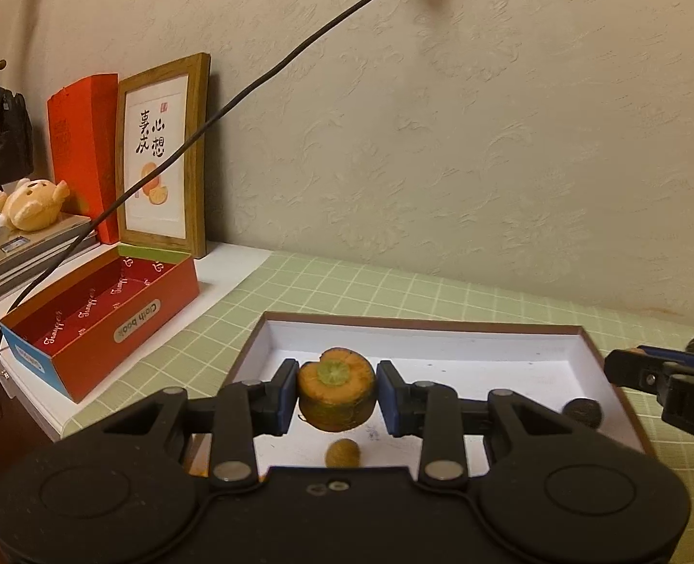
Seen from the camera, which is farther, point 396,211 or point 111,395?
point 396,211

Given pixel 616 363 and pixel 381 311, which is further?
pixel 381 311

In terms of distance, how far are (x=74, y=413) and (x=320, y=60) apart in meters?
0.534

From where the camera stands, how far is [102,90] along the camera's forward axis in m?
0.522

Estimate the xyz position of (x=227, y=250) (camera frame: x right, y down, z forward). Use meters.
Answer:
(-0.206, -0.055, 0.599)

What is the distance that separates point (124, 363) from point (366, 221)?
38.1 cm

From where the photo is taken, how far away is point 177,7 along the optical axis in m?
0.464

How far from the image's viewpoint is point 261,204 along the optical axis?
22.95 inches

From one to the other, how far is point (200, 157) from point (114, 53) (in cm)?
41.4

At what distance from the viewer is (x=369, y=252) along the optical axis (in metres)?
0.551

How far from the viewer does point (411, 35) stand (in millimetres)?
389

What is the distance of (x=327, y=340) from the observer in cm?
34.9

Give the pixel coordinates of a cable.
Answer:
[252,86]

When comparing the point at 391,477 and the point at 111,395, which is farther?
the point at 111,395

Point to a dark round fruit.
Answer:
(583, 413)

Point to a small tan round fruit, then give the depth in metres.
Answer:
(342,454), 0.237 metres

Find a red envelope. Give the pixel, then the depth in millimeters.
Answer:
[85, 149], 562 millimeters

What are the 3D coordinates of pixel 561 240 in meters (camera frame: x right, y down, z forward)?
(0.296, -0.058, 0.434)

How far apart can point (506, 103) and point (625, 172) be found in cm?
18.9

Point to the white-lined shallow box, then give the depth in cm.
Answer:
[445, 342], 33.6 cm

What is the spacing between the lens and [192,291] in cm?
44.5

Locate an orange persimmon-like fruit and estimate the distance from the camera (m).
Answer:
[337,397], 0.132 m

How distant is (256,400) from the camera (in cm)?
10.7
